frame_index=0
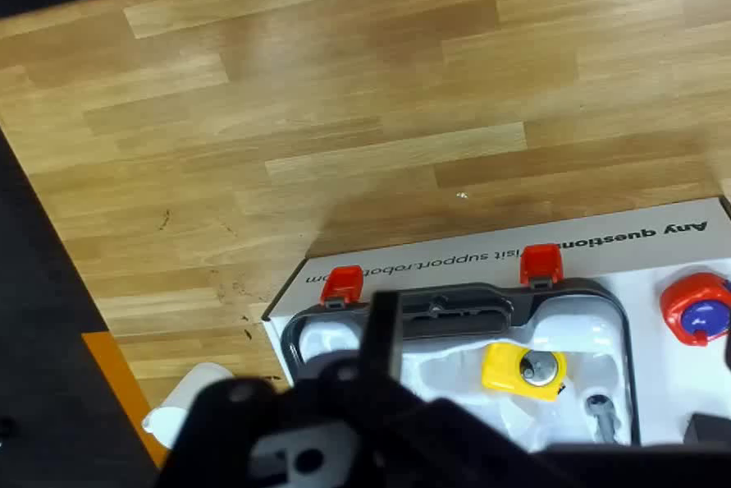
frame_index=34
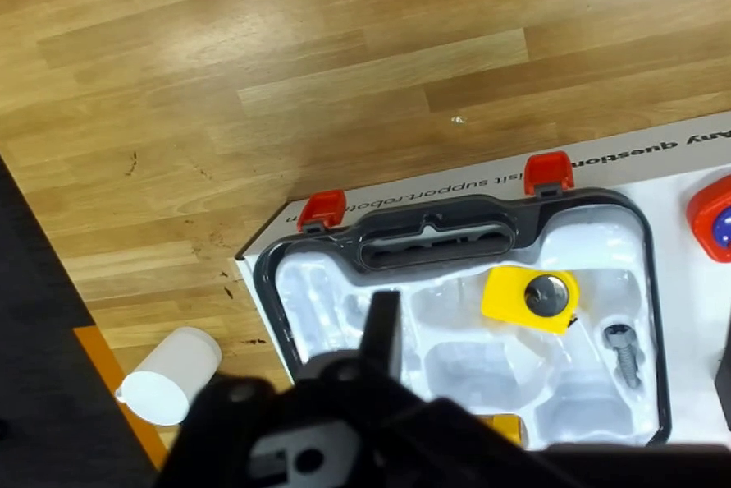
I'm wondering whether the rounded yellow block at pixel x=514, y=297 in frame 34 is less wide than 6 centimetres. yes
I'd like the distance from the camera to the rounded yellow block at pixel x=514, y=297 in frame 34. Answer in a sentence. The depth of the rounded yellow block at pixel x=514, y=297 in frame 34 is 41.3 centimetres.
